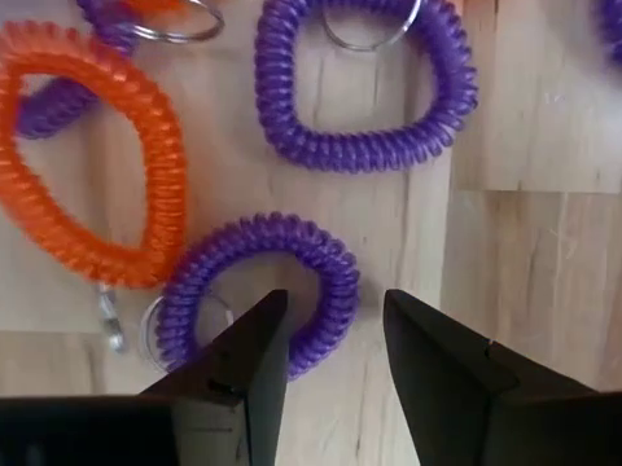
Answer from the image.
How much distance separates the camera from the orange keychain at x=75, y=168?
Roughly 10.7 cm from the viewpoint.
Report the depth value at the small purple keychain at x=220, y=264.
Its depth is about 10.4 cm.
So how far away from us is the spot at pixel x=542, y=271 in this picture?
The camera is 11.3 cm from the spot at pixel x=542, y=271.
Distance from the orange keychain at x=75, y=168 to the small purple keychain at x=220, y=264?
Best guess: 4.6 cm.
